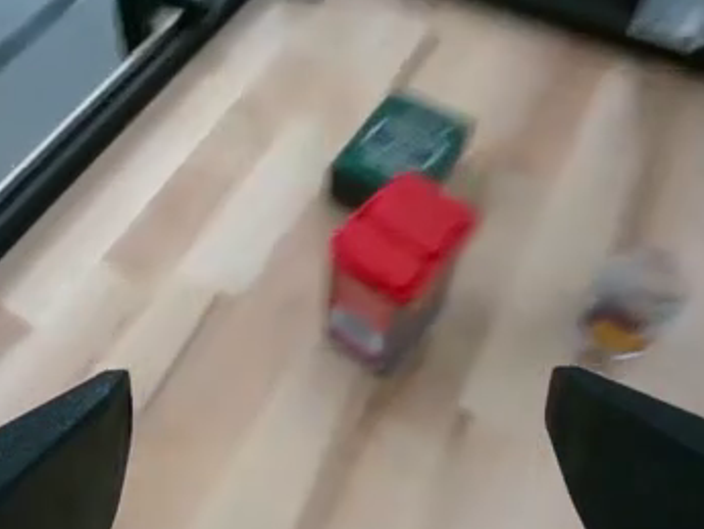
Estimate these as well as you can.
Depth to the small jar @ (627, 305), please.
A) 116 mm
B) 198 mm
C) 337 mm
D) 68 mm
C
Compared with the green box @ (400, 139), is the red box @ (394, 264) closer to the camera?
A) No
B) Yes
B
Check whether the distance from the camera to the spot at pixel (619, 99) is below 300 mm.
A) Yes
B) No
B
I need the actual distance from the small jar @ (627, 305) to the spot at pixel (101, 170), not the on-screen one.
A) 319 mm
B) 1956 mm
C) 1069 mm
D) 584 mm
A
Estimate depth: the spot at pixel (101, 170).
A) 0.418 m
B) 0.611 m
A
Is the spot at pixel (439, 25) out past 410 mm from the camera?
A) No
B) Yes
B
